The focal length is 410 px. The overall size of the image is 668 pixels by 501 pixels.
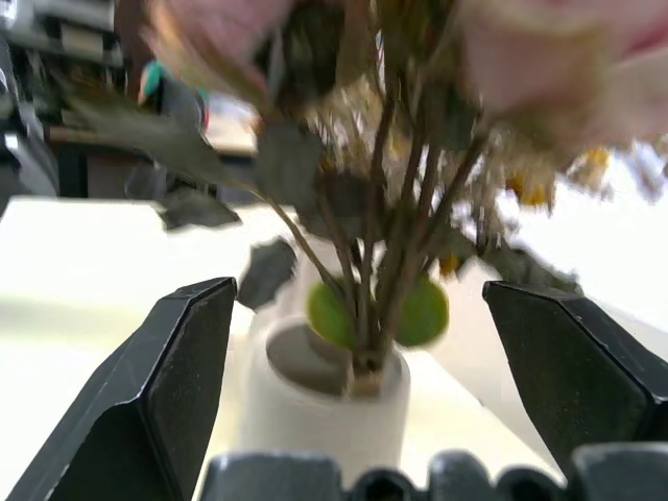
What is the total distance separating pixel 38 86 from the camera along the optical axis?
0.650ft

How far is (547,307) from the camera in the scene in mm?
79

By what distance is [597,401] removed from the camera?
0.066 metres

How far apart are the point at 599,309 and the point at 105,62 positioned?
231 mm

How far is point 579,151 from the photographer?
9.5 cm

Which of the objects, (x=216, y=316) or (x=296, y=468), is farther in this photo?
(x=216, y=316)

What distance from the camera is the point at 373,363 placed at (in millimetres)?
165

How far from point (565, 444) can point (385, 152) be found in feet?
0.272

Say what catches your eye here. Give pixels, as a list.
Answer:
- stems (385, 240)

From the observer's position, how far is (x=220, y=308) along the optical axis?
0.090m

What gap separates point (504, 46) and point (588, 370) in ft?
0.208

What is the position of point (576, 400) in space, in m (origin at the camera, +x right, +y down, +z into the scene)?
(0.042, 0.026, 0.070)

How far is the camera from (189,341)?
0.228 feet

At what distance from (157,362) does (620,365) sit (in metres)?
0.070

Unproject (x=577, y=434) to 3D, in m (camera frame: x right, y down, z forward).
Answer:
(0.043, 0.031, 0.070)

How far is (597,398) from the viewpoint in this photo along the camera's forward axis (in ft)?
0.215

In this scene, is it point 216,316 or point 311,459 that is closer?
point 311,459
